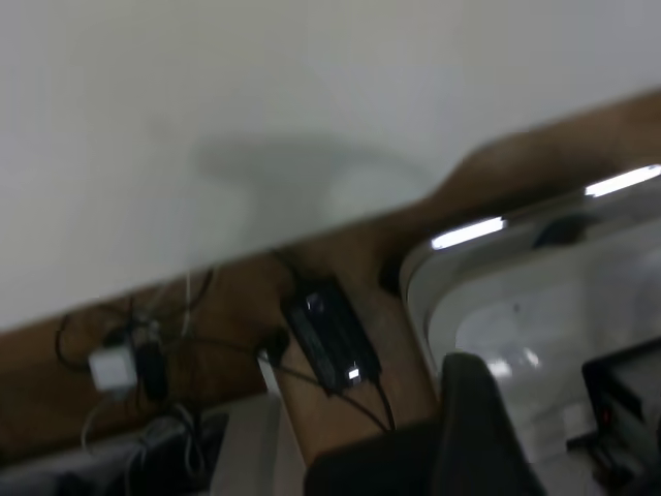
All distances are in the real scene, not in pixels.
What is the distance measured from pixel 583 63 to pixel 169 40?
0.272 m

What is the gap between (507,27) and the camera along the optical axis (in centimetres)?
41.7

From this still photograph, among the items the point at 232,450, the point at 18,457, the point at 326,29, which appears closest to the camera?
the point at 326,29

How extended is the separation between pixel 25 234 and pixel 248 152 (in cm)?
16.4

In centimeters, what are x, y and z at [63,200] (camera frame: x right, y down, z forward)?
(-18.7, -3.7, 43.5)

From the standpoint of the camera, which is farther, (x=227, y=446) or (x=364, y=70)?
(x=227, y=446)

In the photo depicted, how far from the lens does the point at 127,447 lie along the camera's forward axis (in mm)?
1027

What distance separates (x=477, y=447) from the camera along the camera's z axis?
0.092 metres

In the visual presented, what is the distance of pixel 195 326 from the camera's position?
1003 mm

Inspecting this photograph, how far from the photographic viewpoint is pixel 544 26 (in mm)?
418

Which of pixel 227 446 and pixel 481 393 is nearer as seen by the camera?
pixel 481 393

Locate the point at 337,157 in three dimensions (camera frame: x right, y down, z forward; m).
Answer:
(0.000, -0.067, 0.432)

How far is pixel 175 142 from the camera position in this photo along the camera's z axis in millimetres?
428

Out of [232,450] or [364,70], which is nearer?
[364,70]

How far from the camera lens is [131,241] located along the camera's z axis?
442mm

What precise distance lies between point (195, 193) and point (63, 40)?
0.417ft

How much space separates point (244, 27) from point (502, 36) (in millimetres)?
169

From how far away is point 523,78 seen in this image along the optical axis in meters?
0.424

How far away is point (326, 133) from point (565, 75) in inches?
6.42

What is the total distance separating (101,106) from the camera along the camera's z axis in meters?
0.422

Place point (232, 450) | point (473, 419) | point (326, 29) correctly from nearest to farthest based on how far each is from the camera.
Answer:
point (473, 419), point (326, 29), point (232, 450)

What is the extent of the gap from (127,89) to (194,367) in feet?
2.208

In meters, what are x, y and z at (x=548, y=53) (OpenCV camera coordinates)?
(0.139, -0.134, 0.421)
